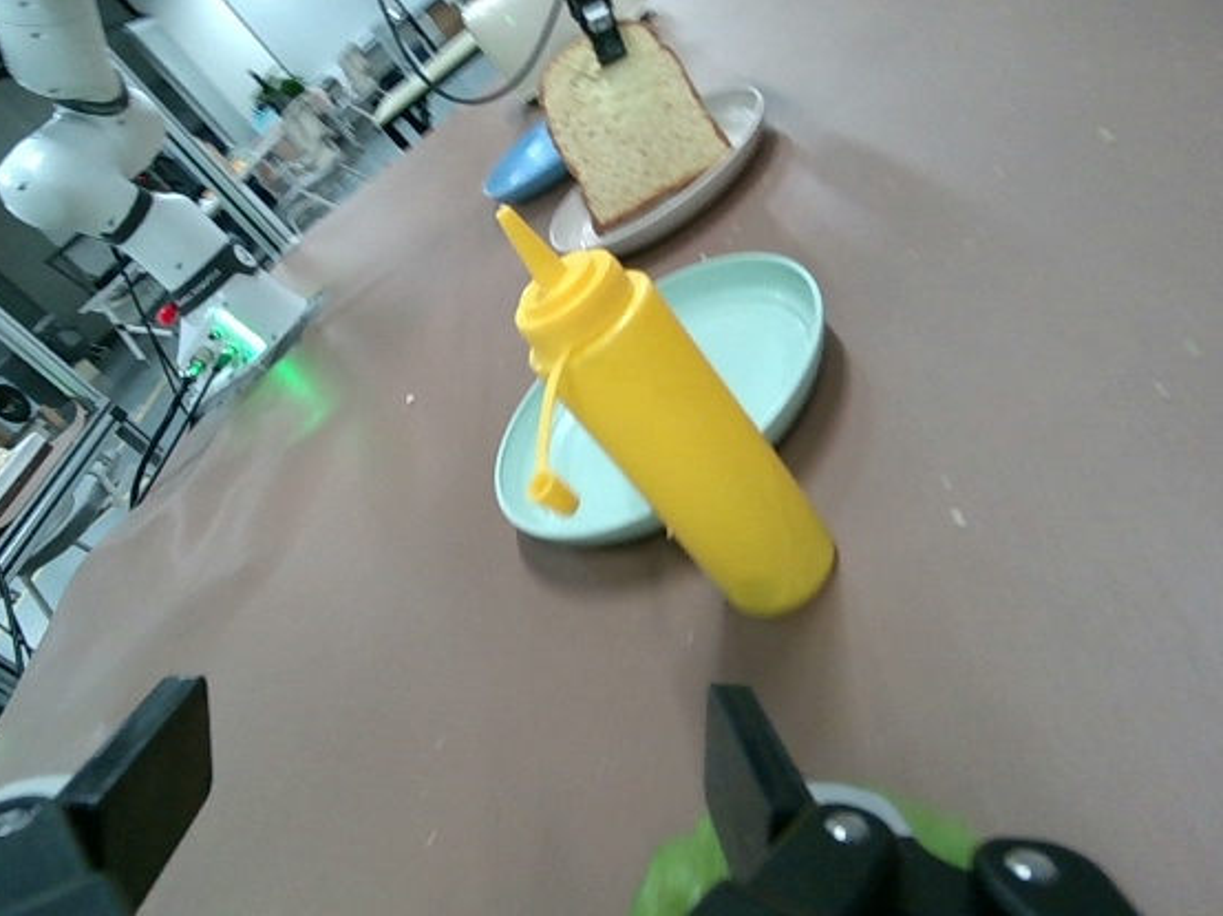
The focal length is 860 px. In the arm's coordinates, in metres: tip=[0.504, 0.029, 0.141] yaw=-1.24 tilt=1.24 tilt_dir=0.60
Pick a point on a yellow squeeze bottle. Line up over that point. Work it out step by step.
Yellow squeeze bottle: pixel (612, 352)
Going straight down, the gripper lands: below the picture
Error right in the picture ≈ 0.039 m
Error up in the picture ≈ 0.119 m
Picture right, in the arm's axes = (cos(yaw), sin(yaw)) = (cos(-1.24), sin(-1.24)) = (0.325, -0.946)
Picture up, in the arm's axes = (-sin(yaw), cos(yaw)) = (0.946, 0.325)
Move = error right · picture right + error up · picture up = 0.039 · (0.325, -0.946) + 0.119 · (0.946, 0.325) = (0.125, 0.002) m
Goal = tip + move = (0.504, 0.029) + (0.125, 0.002) = (0.629, 0.031) m
Distance to move = √(0.125² + 0.002²) = 0.125 m
Lined up before the move (within 0.02 m)? 0.125 ≥ 0.02, so no
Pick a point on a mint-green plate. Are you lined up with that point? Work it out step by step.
Mint-green plate: pixel (749, 307)
Going straight down, the gripper lands: below the picture
Error right in the picture ≈ 0.069 m
Error up in the picture ≈ 0.315 m
Picture right, in the arm's axes = (cos(yaw), sin(yaw)) = (cos(-1.24), sin(-1.24)) = (0.325, -0.946)
Picture up, in the arm's axes = (-sin(yaw), cos(yaw)) = (0.946, 0.325)
Move = error right · picture right + error up · picture up = 0.069 · (0.325, -0.946) + 0.315 · (0.946, 0.325) = (0.320, 0.037) m
Goal = tip + move = (0.504, 0.029) + (0.320, 0.037) = (0.824, 0.066) m
Distance to move = √(0.320² + 0.037²) = 0.322 m
Lined up (within 0.02 m)? 0.322 ≥ 0.02, so no
